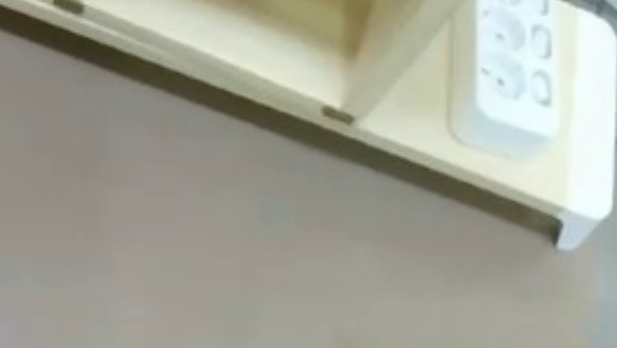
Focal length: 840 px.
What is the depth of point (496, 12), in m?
0.610
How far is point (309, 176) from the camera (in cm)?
59.6
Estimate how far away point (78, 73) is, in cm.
55.7
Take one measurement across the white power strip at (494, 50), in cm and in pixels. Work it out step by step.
Actual size ≈ 8.0 cm
Endpoints: (452, 50), (557, 50)
Apparent size = 557 - 452 = 105 px
